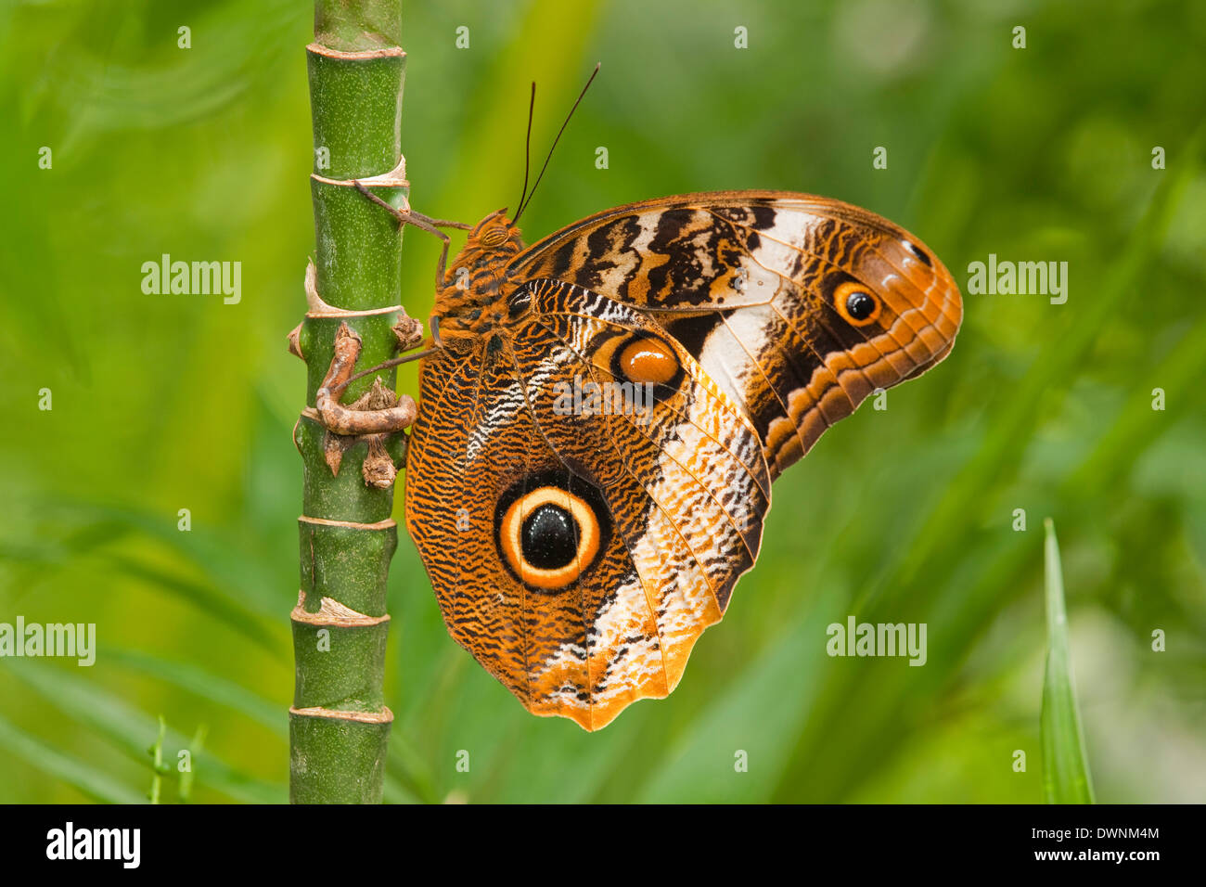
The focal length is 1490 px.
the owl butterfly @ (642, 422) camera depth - 0.199m.
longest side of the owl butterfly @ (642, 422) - 0.076m.
